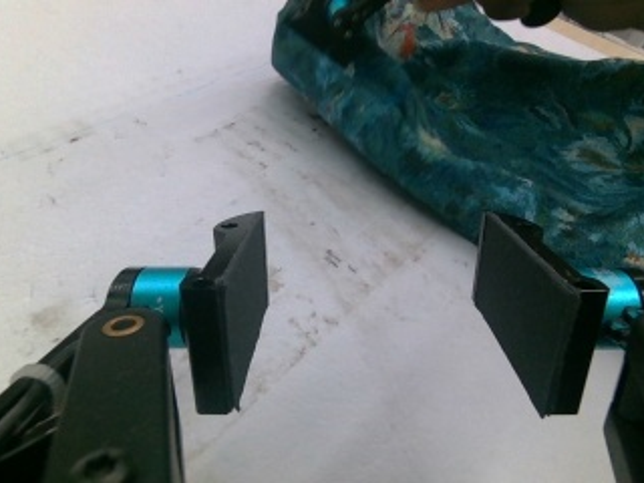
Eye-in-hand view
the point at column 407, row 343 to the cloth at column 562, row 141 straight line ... 5.9 inches.
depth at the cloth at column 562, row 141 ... 9.1 inches.
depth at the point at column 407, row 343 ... 6.4 inches.
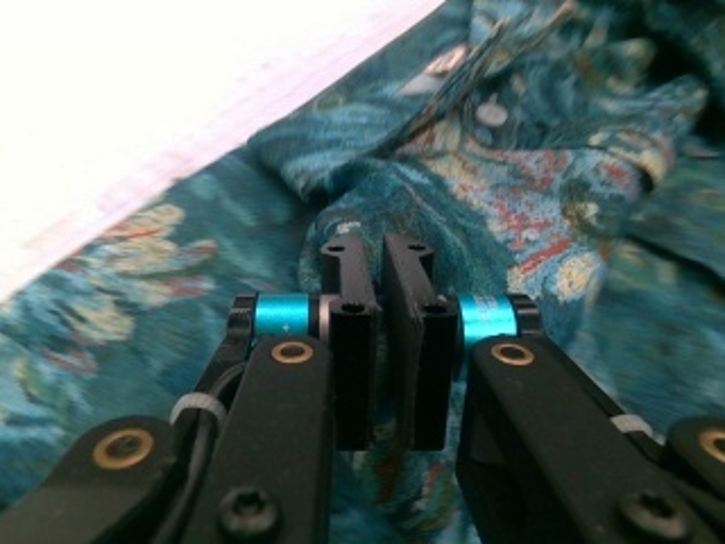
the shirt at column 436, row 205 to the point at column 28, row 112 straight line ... 6.8 inches.
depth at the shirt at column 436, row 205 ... 6.8 inches.
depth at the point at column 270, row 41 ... 9.9 inches.
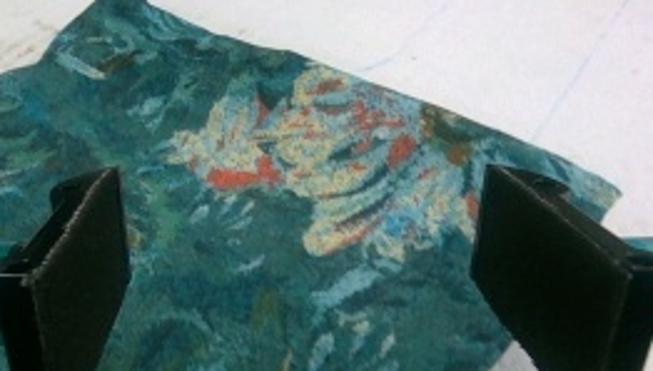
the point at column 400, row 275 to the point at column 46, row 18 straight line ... 9.7 inches.
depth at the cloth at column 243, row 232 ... 6.6 inches.
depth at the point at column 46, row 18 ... 11.2 inches.
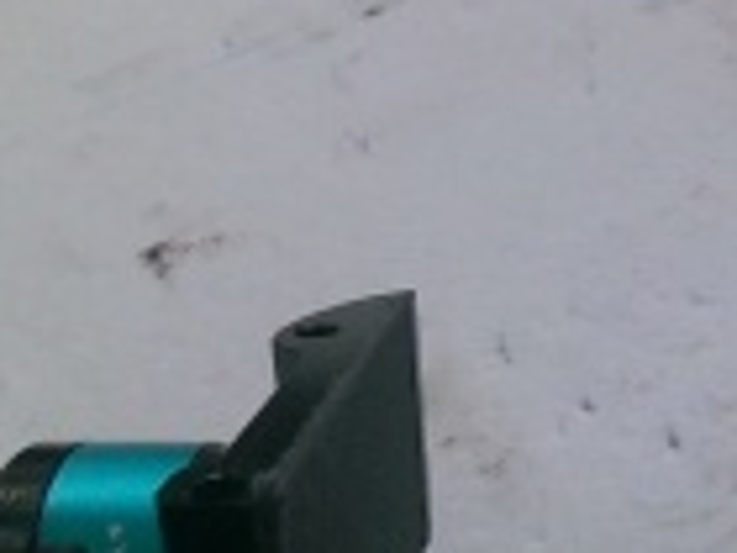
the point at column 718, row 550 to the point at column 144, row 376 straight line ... 3.4 inches.
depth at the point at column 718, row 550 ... 5.7 inches.
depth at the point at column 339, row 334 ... 4.0 inches.
